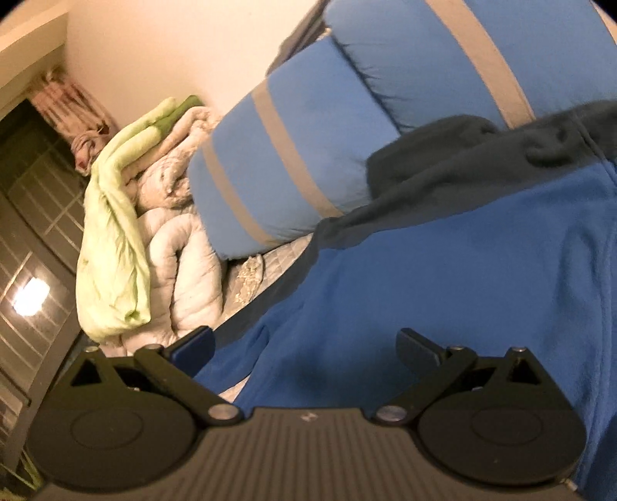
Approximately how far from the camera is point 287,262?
0.626m

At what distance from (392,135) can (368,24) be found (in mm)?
180

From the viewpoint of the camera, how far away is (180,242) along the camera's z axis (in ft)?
2.388

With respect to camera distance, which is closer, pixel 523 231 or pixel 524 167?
pixel 523 231

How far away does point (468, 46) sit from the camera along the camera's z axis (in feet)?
0.784

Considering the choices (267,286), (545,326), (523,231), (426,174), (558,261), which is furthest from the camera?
(267,286)

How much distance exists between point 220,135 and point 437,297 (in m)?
0.567

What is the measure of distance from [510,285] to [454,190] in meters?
0.164

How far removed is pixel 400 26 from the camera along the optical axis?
0.906 ft

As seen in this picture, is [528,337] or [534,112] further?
[534,112]

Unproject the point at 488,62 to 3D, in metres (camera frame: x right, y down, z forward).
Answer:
(0.217, -0.243, 0.236)

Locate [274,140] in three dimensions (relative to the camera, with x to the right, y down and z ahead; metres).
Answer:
(-0.064, -0.229, 0.509)

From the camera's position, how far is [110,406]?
0.050 m

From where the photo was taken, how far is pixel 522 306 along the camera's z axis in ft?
0.504

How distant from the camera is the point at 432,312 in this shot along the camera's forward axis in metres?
0.215

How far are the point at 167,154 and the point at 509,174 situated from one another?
0.932 metres

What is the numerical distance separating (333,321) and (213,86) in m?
0.986

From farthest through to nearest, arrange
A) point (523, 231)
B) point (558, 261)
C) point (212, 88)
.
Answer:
point (212, 88), point (523, 231), point (558, 261)

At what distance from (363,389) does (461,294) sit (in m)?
0.111

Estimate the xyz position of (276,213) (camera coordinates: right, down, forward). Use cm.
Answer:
(-6.8, -10.4, 60.1)

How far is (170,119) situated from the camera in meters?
0.827

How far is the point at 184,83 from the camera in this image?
0.911 metres

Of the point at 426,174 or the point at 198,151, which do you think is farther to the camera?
the point at 198,151
